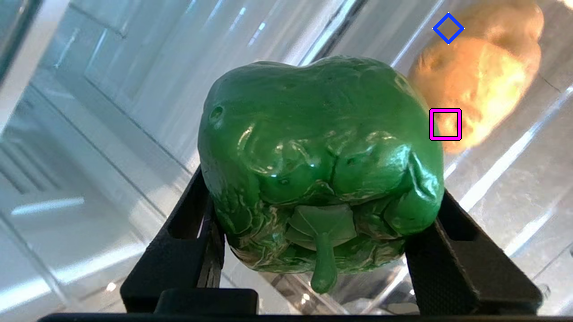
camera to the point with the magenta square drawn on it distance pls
approx. 6.5 inches

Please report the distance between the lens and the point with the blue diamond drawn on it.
approx. 6.4 inches

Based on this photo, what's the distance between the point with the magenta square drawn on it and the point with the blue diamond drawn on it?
approx. 2.1 inches

